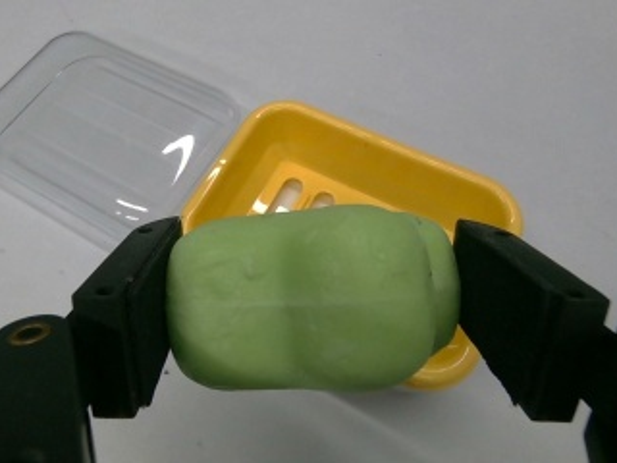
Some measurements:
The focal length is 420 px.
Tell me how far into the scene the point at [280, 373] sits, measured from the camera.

around 3.0 inches

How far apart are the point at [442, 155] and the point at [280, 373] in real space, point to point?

around 7.3 inches

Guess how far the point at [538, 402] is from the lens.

around 2.9 inches

